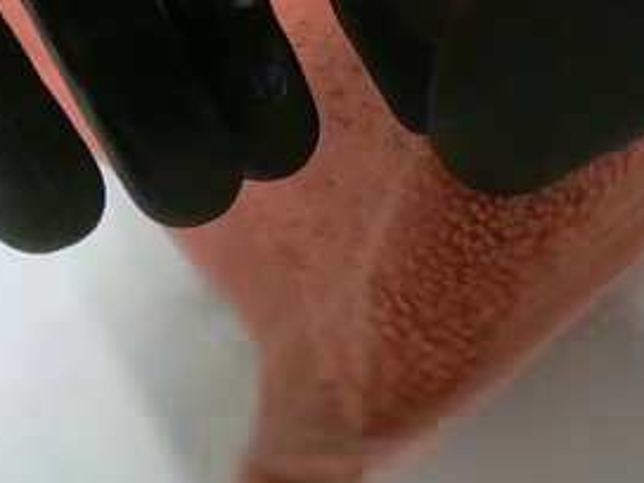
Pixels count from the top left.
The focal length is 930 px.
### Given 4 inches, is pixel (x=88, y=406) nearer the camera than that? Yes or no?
no

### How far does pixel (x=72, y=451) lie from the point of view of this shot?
about 8.7 inches

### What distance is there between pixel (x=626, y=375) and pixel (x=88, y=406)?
about 5.0 inches

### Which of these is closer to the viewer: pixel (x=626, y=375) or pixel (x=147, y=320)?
pixel (x=626, y=375)

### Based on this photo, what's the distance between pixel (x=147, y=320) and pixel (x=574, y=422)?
about 4.3 inches

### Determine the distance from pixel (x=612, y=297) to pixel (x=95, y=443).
about 4.8 inches

